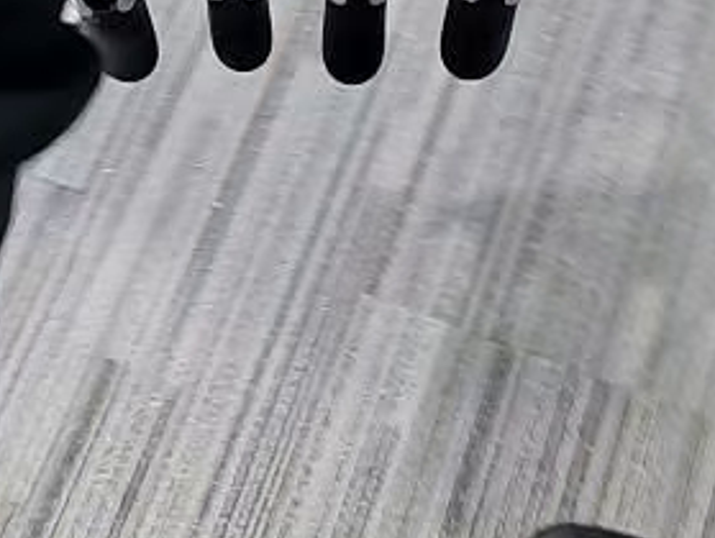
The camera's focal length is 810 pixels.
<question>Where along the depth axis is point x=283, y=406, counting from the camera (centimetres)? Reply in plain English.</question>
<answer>The distance between the lens and point x=283, y=406 is 64.3cm.</answer>
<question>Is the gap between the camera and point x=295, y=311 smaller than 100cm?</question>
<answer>yes</answer>
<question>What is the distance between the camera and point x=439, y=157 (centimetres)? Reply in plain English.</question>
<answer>In this image, the depth of point x=439, y=157 is roughly 65.2cm.</answer>
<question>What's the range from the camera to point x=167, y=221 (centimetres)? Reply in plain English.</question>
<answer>The range from the camera to point x=167, y=221 is 70.8cm.</answer>
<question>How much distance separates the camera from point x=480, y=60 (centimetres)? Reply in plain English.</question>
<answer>From where the picture was taken, point x=480, y=60 is about 18.1cm away.</answer>
